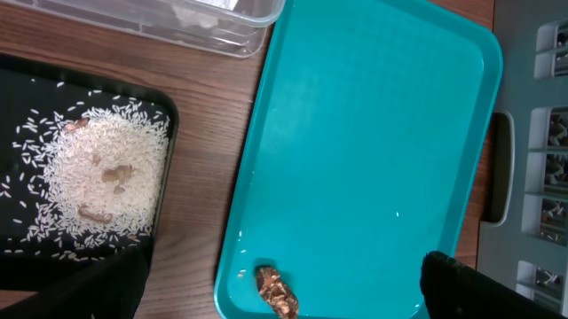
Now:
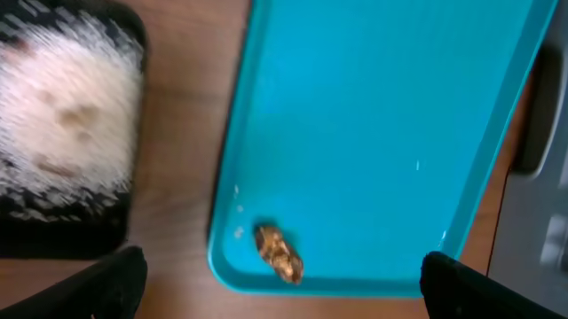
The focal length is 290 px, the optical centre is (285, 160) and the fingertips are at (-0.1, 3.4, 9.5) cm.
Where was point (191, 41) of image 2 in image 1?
[209, 112]
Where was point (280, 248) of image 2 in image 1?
[277, 287]
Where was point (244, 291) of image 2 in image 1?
out of view
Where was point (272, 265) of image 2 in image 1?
[270, 302]
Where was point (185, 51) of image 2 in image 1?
[203, 121]
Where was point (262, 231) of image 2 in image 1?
[262, 271]
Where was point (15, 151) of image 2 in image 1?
[61, 201]
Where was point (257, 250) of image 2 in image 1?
[258, 289]
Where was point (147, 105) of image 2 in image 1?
[170, 163]
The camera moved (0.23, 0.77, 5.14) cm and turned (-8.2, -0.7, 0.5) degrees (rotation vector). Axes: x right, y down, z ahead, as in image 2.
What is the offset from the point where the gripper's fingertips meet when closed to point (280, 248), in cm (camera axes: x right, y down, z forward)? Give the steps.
Match in image 1: (277, 287)
Lens distortion: small
With the camera's turn undone = (277, 287) rotated by (8.2, 0.7, -0.5) degrees = (282, 240)
Disparity in y = 240 - 248 = -8 px, too small to triangulate
Depth: about 27.5 cm
Right of the camera = (x - centre x) * depth / focal length = (280 - 285) * 27.5 / 290 = -0.5 cm
Down from the camera = (y - centre y) * depth / focal length = (248 - 160) * 27.5 / 290 = 8.3 cm
From the fingertips = (right, down, depth) - fingertips = (-0.5, 8.3, 27.5) - (-0.1, 3.4, 9.5) = (-0.4, 4.9, 18.0) cm
Between the fingers? no
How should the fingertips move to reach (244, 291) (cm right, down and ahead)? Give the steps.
Match in image 1: out of view, so can't triangulate
Depth: about 28.2 cm
Right of the camera = (x - centre x) * depth / focal length = (244 - 285) * 28.2 / 290 = -4.0 cm
Down from the camera = (y - centre y) * depth / focal length = (291 - 160) * 28.2 / 290 = 12.7 cm
From the fingertips = (right, down, depth) - fingertips = (-4.0, 12.7, 28.2) - (-0.1, 3.4, 9.5) = (-3.9, 9.3, 18.7) cm
Between the fingers? no
